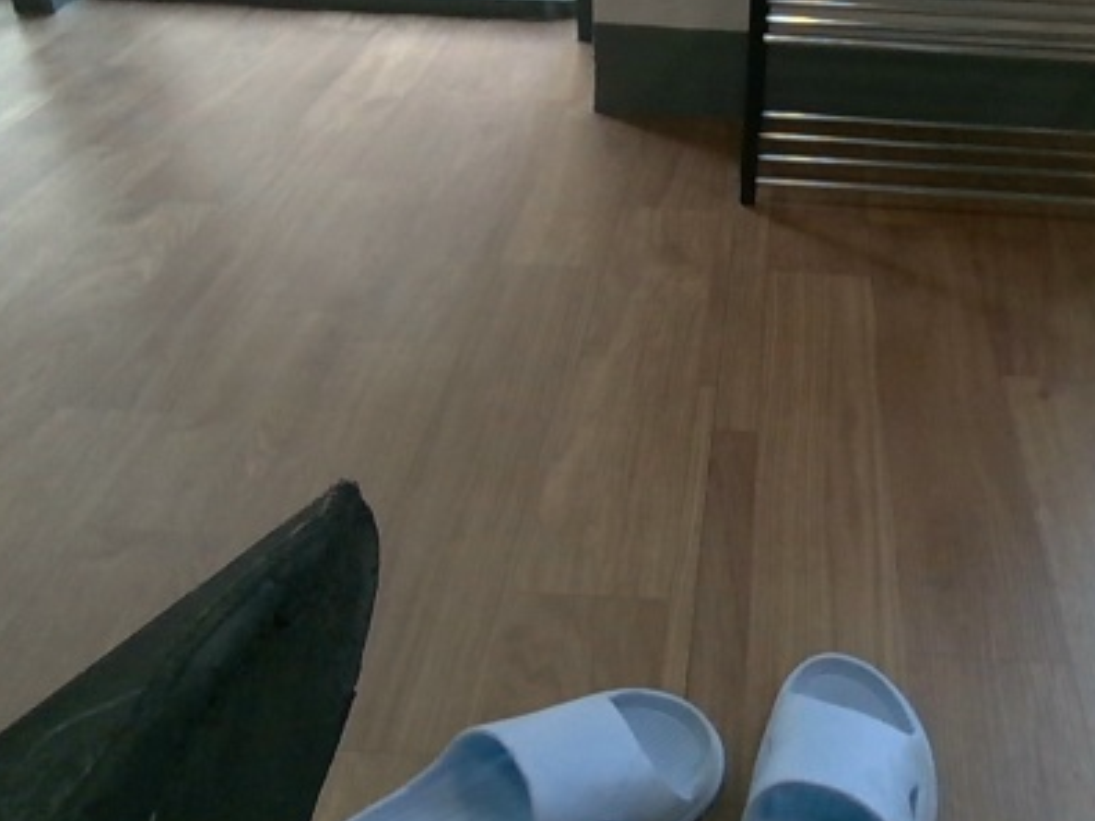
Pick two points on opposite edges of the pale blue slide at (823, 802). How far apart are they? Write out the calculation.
Physical size ≈ 10.4 cm
Edge pixels: (750, 791), (936, 820)
Size in pixels = √((936 - 750)² + (820 - 791)²) = 188 px
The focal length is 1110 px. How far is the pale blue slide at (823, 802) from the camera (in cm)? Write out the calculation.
Depth = focal length × physical size / size in pixels = 1110 × 10.4 / 188 = 61.4 cm
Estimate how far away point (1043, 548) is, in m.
0.79
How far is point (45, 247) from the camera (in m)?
1.17
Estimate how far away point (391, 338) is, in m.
1.01
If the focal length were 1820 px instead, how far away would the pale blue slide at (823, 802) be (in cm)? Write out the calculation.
Depth = focal length × physical size / size in pixels = 1820 × 10.4 / 188 = 100.7 cm
